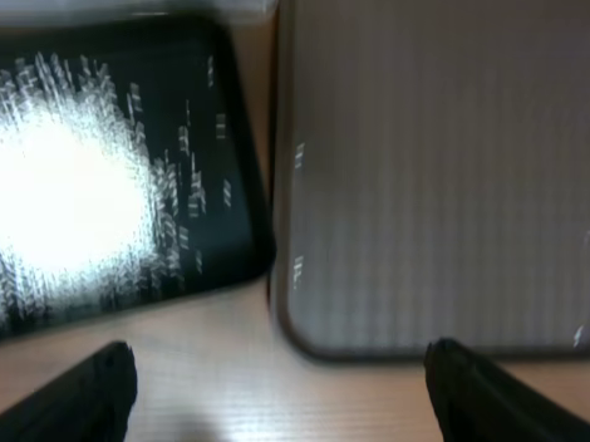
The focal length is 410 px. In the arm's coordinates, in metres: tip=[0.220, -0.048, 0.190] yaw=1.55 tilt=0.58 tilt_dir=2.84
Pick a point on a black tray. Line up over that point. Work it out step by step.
Black tray: at (167, 54)
Going straight down, the gripper lands at: (228, 291)
Error right in the image ~ -0.046 m
Error up in the image ~ 0.166 m
Image right, in the arm's axes = (cos(yaw), sin(yaw)) = (cos(1.55), sin(1.55)) = (0.021, 1.000)
Image up, in the arm's axes = (-sin(yaw), cos(yaw)) = (-1.000, 0.021)
Move = error right * image right + error up * image up = -0.046 * (0.021, 1.000) + 0.166 * (-1.000, 0.021) = (-0.167, -0.043) m
Goal = tip + move = (0.220, -0.048) + (-0.167, -0.043) = (0.053, -0.091) m
Distance to move = sqrt((-0.167)**2 + (-0.043)**2) = 0.172 m
Lined up already (within 0.02 m)? 0.172 >= 0.02, so no
